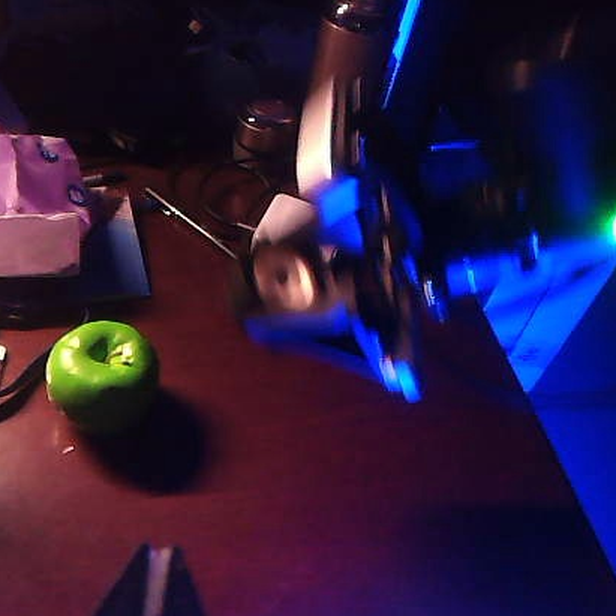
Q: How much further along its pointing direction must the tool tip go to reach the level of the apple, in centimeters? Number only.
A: 31.7
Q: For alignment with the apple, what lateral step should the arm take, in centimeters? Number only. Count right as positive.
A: -7.9
